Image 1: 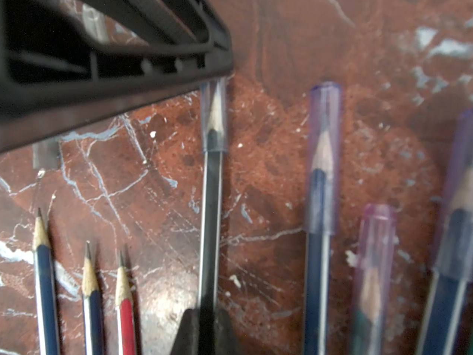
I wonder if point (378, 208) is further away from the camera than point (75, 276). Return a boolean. False
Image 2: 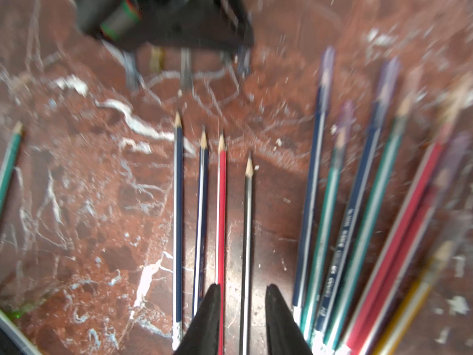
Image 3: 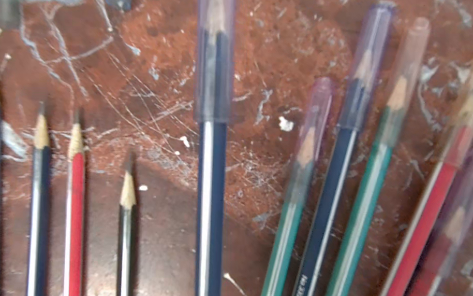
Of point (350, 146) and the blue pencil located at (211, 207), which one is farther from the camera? Point (350, 146)
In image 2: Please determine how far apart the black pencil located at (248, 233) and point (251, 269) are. Roughly 2.5 centimetres
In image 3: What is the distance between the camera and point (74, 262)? Roughly 13.9 centimetres
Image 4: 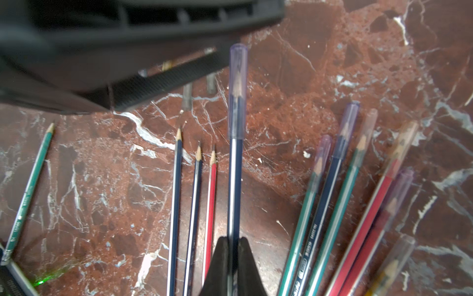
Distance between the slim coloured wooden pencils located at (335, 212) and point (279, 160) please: Roughly 5.9 centimetres
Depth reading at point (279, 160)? Roughly 15.6 centimetres
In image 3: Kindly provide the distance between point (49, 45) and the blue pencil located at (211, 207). Roughly 11.3 centimetres
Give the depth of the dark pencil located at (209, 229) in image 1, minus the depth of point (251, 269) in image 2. -5.9 centimetres
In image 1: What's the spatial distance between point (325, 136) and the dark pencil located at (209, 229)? Roughly 5.0 centimetres
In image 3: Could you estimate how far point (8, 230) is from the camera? Roughly 14.6 centimetres
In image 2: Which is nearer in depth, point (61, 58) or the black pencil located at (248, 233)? The black pencil located at (248, 233)
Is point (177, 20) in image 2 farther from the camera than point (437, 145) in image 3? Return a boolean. False
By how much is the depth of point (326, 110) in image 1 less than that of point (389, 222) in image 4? 3.7 centimetres
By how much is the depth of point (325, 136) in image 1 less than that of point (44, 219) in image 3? 5.5 centimetres
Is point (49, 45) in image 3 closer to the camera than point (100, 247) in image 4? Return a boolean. True
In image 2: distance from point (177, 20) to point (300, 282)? Roughly 16.5 centimetres
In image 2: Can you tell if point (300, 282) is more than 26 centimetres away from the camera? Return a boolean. False
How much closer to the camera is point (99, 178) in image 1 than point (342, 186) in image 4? 3.1 centimetres
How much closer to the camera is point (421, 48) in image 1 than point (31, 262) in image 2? 11.9 centimetres
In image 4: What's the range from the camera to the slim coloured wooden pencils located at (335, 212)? Roughly 13.4 centimetres
